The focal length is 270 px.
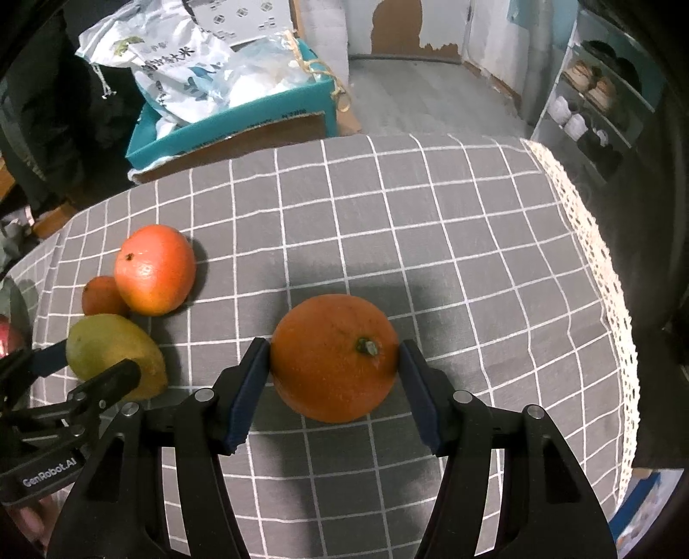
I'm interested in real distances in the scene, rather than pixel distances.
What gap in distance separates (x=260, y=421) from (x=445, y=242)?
0.180 metres

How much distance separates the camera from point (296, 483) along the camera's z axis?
129mm

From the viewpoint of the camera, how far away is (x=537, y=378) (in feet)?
0.440

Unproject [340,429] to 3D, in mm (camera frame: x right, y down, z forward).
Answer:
(4, 93, 145)

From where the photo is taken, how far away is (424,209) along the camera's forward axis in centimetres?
19.2

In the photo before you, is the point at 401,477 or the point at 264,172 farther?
the point at 264,172

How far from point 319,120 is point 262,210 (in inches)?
10.16

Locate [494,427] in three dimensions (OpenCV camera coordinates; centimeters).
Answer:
(4.9, 4.5, 6.0)

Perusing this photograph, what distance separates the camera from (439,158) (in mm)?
193

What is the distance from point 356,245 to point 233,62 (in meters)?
0.377

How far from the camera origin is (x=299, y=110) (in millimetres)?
342

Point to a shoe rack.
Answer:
(594, 112)

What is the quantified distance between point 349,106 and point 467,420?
44.5 centimetres

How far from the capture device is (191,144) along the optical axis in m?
0.325

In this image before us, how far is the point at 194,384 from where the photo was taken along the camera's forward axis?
16.0cm

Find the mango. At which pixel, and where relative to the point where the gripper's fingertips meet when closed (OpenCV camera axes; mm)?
(114,354), offset (-130, 9, -17)

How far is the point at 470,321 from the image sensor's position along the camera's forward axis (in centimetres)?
16.2

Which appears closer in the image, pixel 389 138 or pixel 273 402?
pixel 273 402

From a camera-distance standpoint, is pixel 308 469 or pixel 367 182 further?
pixel 367 182
